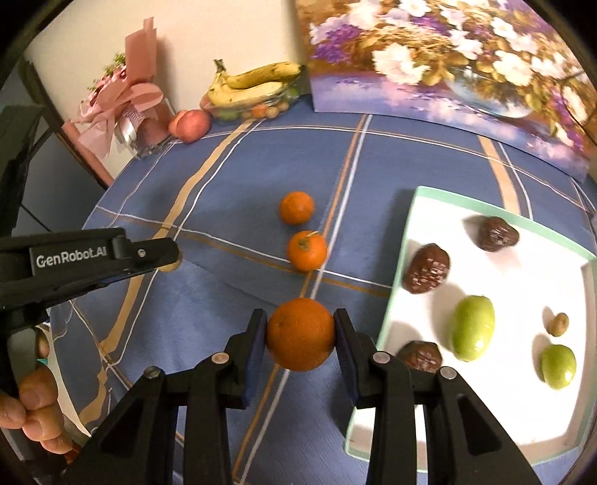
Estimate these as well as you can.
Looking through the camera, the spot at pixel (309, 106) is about 14.8 inches away.
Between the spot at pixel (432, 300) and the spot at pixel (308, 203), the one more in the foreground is the spot at pixel (432, 300).
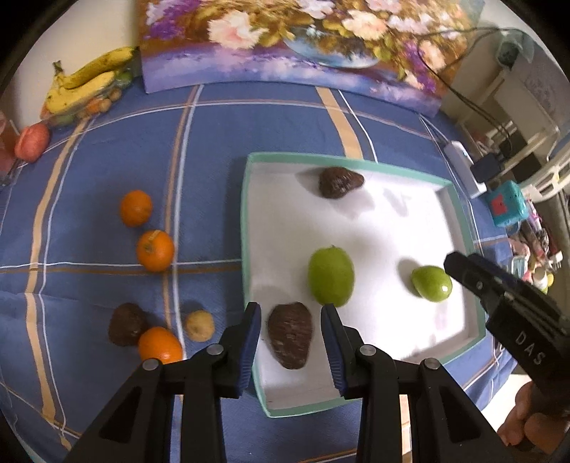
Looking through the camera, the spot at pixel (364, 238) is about 8.4 inches away.
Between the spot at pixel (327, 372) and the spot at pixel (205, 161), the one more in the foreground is the spot at pixel (327, 372).
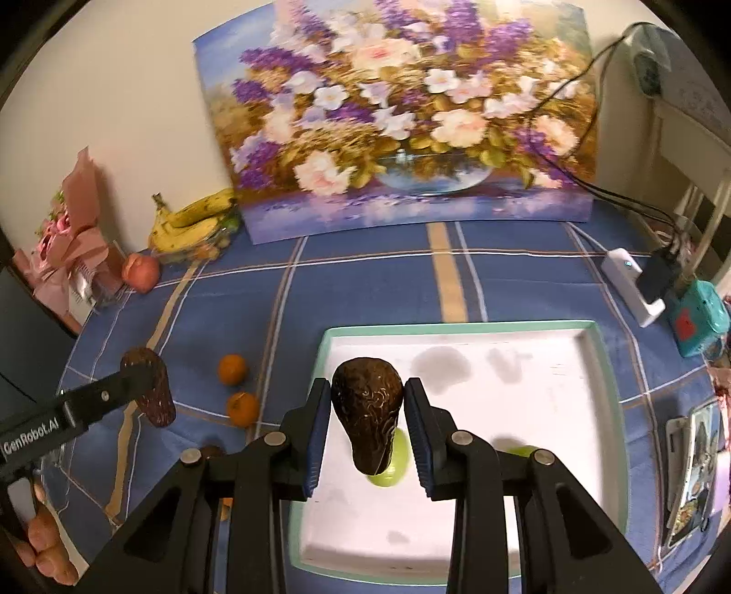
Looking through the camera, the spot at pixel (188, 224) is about 16.7 inches away.
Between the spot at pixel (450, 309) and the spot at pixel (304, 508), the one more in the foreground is the spot at pixel (304, 508).
